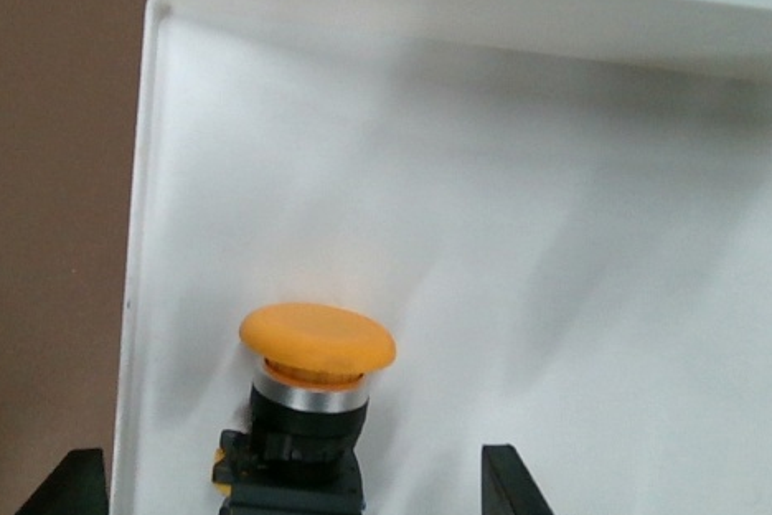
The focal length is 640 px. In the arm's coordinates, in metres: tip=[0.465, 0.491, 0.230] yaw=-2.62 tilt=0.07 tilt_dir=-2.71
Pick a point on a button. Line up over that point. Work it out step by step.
Button: pixel (304, 405)
Where the gripper would land: (293, 457)
Offset right in the picture ≈ 0.003 m
Offset up in the picture ≈ 0.018 m
Picture right, in the arm's axes = (cos(yaw), sin(yaw)) = (cos(-2.62), sin(-2.62)) = (-0.867, -0.498)
Picture up, in the arm's axes = (-sin(yaw), cos(yaw)) = (0.498, -0.867)
Move = offset right × picture right + offset up × picture up = 0.003 × (-0.867, -0.498) + 0.018 × (0.498, -0.867) = (0.006, -0.017) m
New position = tip + move = (0.465, 0.491) + (0.006, -0.017) = (0.471, 0.474) m
Length of the move = √(0.006² + (-0.017)²) = 0.018 m
Lined up to begin with (within 0.02 m)? 0.018 < 0.02, so yes
